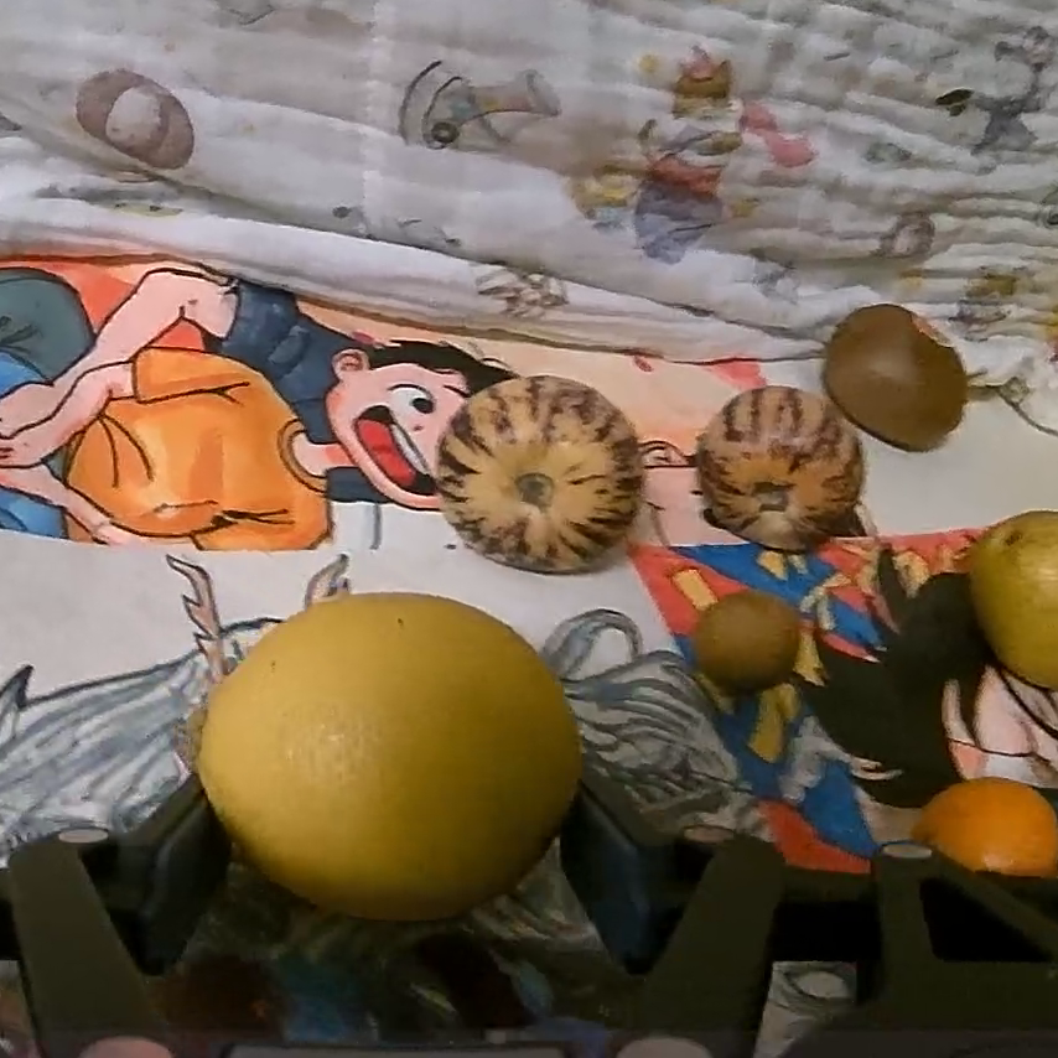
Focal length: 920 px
- breadth of the large yellow lemon seen at (389,750): 5 cm
- the large yellow lemon seen at (389,750) to the yellow-green fruit seen at (1057,610) dist: 22 cm
- the yellow-green fruit seen at (1057,610) depth value: 22 cm
